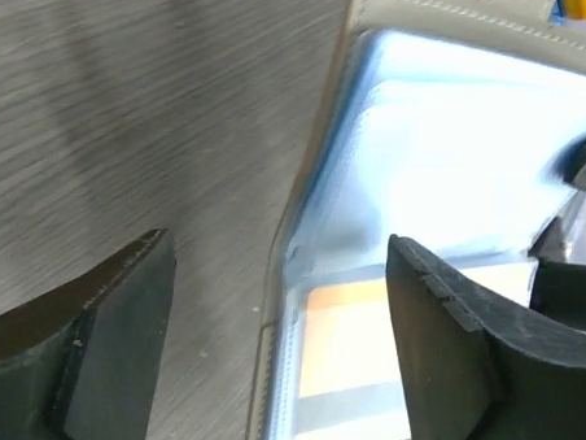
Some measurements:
**If the arm must stay on the far side of the tan-brown card at (341, 347) from the pale blue card at (464, 138), which side of the tan-brown card at (341, 347) should it be on, right or left?
1. right
2. left**
2

**If the camera image were flipped horizontally, on which side of the tan-brown card at (341, 347) would the pale blue card at (464, 138) appear, right or left?
1. right
2. left**
2

